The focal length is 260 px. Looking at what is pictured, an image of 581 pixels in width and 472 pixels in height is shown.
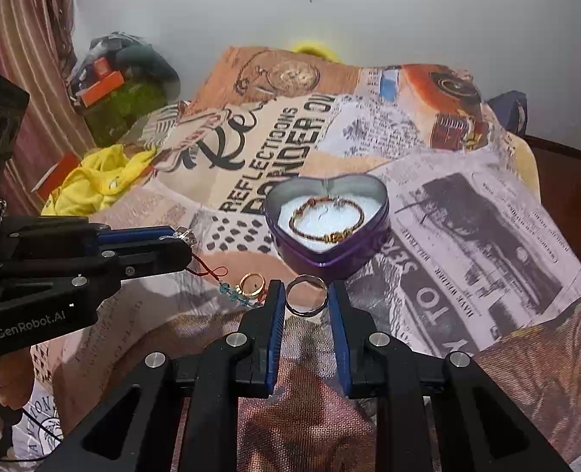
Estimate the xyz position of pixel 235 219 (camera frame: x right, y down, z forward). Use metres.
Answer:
(-0.055, -0.016, 0.260)

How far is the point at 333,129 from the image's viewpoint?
331 mm

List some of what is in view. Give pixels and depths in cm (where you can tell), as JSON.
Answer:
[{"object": "red-gold bracelet", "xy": [326, 220]}, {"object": "gold ring", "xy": [251, 284]}, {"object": "plain silver ring", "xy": [306, 294]}, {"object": "purple heart-shaped tin", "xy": [336, 258], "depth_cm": 16.9}]

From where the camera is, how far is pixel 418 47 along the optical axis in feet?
3.23

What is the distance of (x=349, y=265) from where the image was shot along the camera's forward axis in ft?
0.58

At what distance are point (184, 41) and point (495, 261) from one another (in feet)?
5.95

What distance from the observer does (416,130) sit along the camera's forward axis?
0.34m

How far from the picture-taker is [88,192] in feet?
1.65

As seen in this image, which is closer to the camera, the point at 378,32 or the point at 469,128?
the point at 469,128

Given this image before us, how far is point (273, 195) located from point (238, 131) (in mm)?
200

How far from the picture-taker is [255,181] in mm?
302

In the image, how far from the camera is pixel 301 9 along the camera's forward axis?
988 millimetres

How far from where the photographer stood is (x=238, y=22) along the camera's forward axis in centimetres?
109.8

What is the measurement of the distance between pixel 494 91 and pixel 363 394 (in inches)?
66.20

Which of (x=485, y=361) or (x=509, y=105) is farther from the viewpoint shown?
(x=509, y=105)

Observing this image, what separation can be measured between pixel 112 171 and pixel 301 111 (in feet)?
1.75

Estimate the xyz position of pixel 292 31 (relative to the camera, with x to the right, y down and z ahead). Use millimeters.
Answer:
(-3, -1074, 1100)

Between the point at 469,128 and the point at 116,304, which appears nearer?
the point at 116,304
